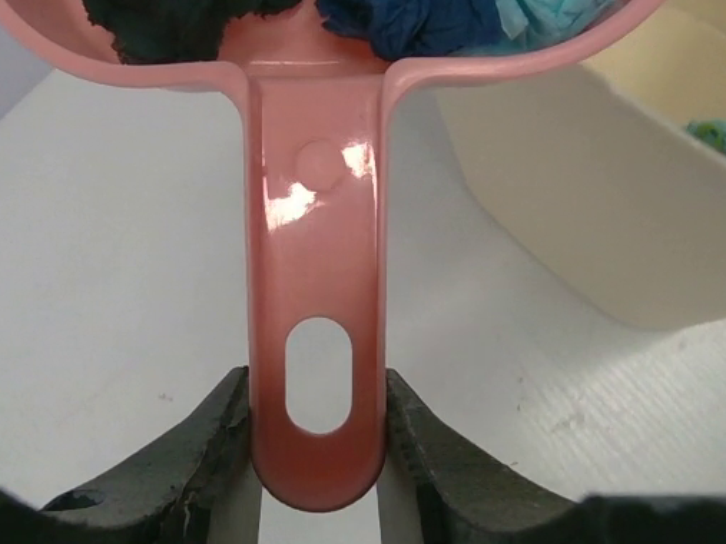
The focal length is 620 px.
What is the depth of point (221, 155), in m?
0.47
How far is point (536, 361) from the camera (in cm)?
38.2
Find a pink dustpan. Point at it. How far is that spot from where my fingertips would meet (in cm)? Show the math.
Where the fingertips would meet: at (321, 385), depth ≈ 14.9 cm
Pink dustpan: at (312, 89), depth ≈ 10.8 cm
Ahead = object depth - fingertip depth = 10.8 - 14.9 = -4.1 cm
Right of the fingertips ≈ -0.1 cm
Down from the fingertips ≈ -5.6 cm
Total distance = √(ahead² + right² + down²) = √((-4.1)² + (-0.1)² + (-5.6)²) = 6.9 cm
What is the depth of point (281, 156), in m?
0.11
